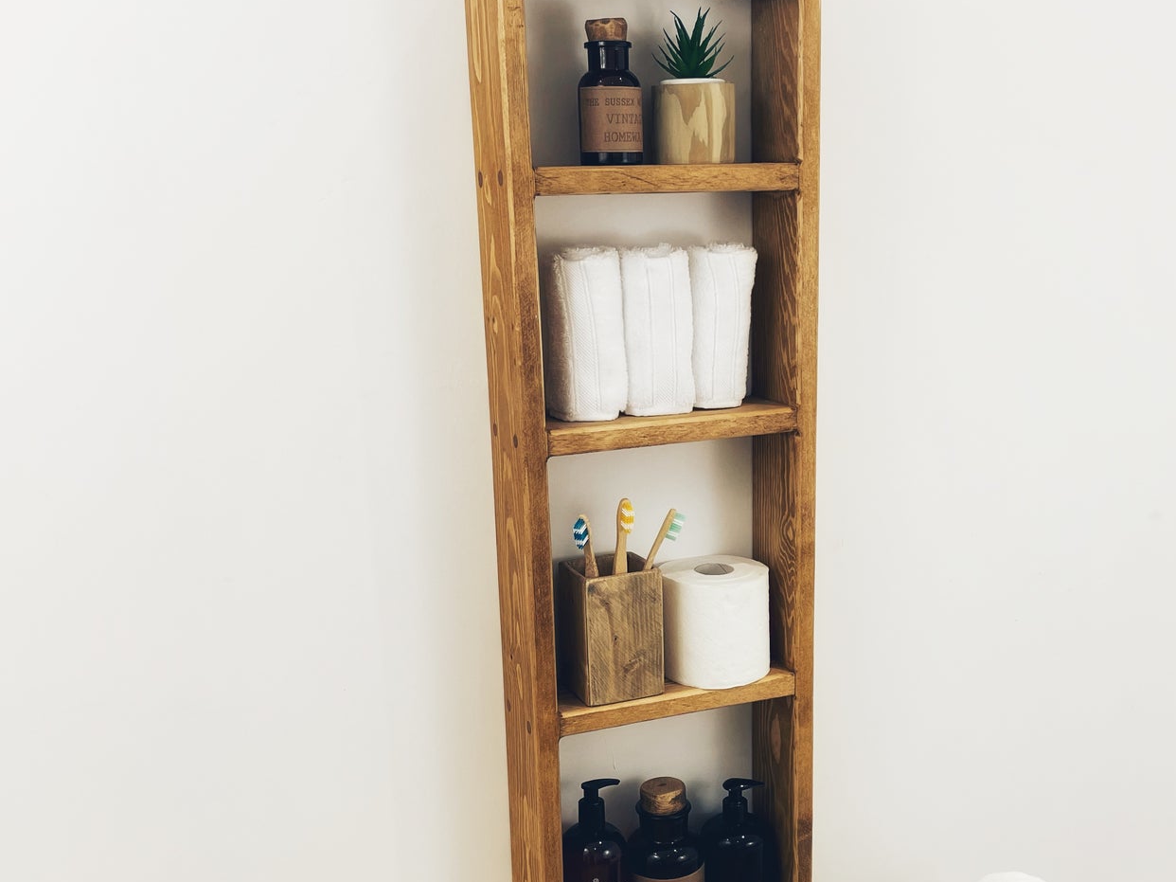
- measured depth of the wooden toothbrush holder (feet): 5.9
- distance camera to the toilet paper roll (feet): 6.1
- depth to pixel x=217, y=65 (feet): 5.5
- pixel x=57, y=740 camera distance (feet): 5.7
- distance from the wooden toothbrush holder at x=611, y=631 to the toilet paper roll at x=716, y=621 (feet): 0.3
- pixel x=377, y=855 depth value (feet): 6.2
- pixel x=242, y=366 depth (feet): 5.7
